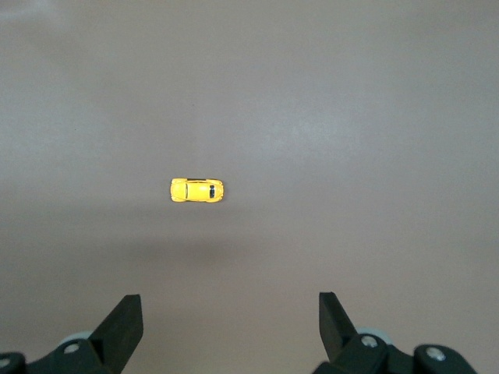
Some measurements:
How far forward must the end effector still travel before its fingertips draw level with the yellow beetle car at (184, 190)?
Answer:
42.3 centimetres
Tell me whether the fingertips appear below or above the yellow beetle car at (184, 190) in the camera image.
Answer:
Below
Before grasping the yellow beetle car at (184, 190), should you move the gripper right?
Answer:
No
